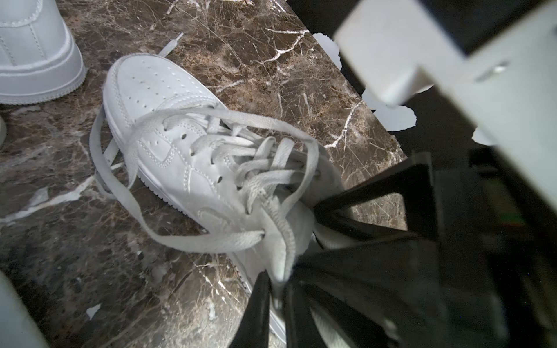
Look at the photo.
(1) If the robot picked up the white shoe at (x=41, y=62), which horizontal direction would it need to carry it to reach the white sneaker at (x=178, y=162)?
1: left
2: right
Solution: 2
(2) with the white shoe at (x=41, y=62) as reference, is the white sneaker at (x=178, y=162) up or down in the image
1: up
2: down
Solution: 2
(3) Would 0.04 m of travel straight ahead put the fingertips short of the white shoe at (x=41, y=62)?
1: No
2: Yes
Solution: 2
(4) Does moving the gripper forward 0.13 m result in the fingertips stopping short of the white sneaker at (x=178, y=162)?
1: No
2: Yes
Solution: 1
